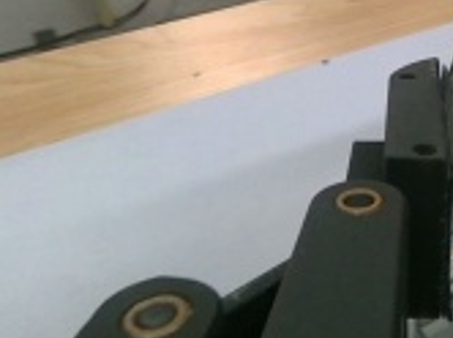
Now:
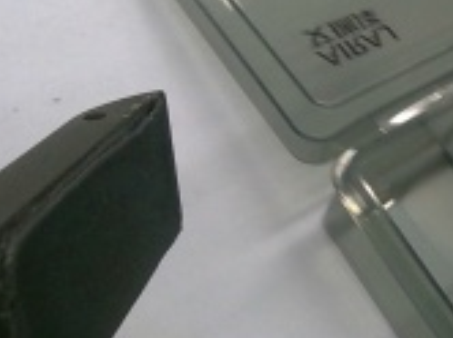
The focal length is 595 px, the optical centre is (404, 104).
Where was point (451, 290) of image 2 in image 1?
out of view
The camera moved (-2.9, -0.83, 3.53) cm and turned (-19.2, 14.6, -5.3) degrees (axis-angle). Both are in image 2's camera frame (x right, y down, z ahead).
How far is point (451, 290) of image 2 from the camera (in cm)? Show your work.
In image 1: out of view, so can't triangulate
Estimated depth ≈ 16.6 cm
